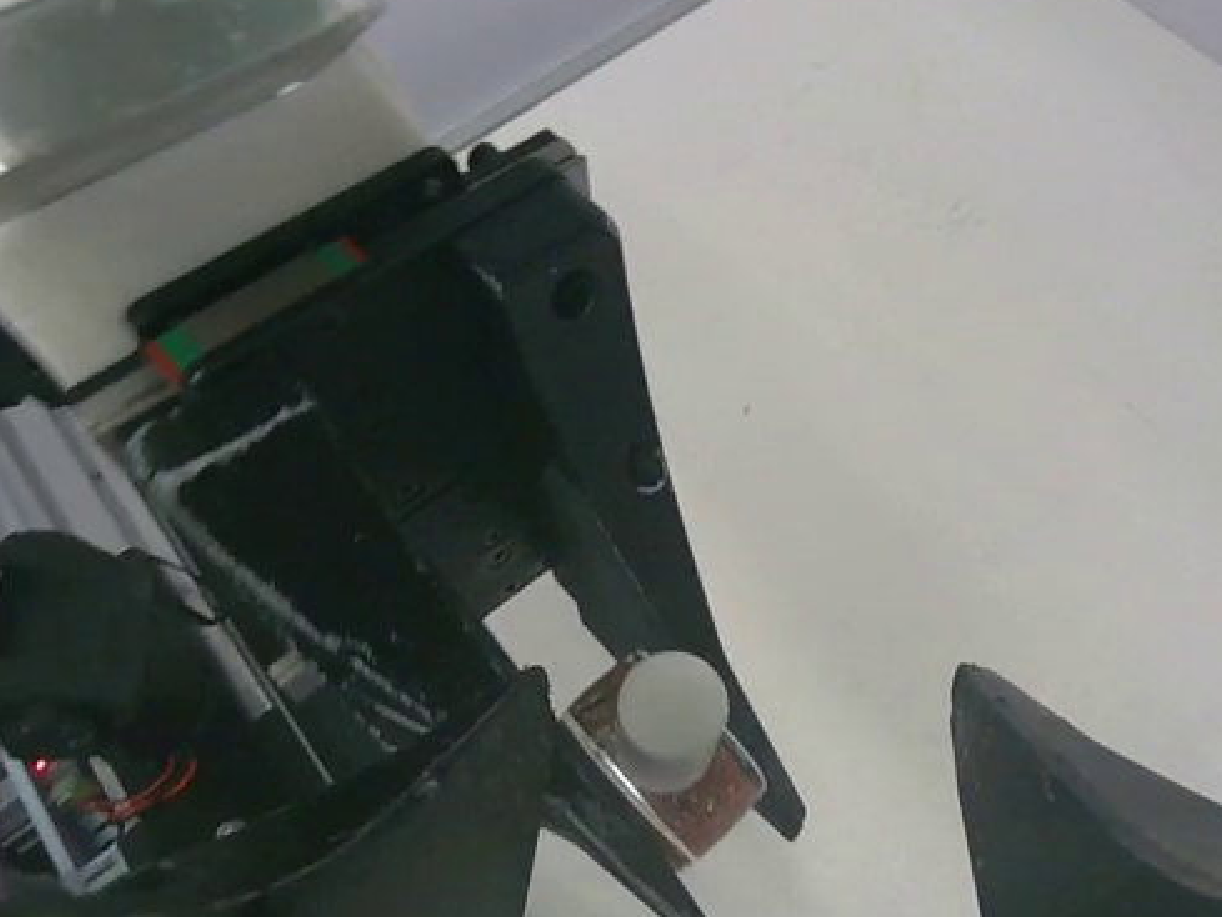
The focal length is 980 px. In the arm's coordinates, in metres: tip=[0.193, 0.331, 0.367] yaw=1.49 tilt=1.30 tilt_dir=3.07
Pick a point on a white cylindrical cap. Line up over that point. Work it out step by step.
White cylindrical cap: at (670, 693)
Spot straight below the gripper: (758, 735)
Error right in the image ≈ -0.011 m
Error up in the image ≈ -0.003 m
Image right, in the arm's axes = (cos(yaw), sin(yaw)) = (cos(1.49), sin(1.49)) = (0.081, 0.997)
Image up, in the arm's axes = (-sin(yaw), cos(yaw)) = (-0.997, 0.081)
Move = error right × image right + error up × image up = -0.011 × (0.081, 0.997) + (-0.003) × (-0.997, 0.081) = (0.002, -0.011) m
New position = tip + move = (0.193, 0.331) + (0.002, -0.011) = (0.195, 0.320) m
Distance to move = √(0.002² + (-0.011)²) = 0.011 m
Already lined up (within 0.02 m)? 0.011 < 0.02, so yes
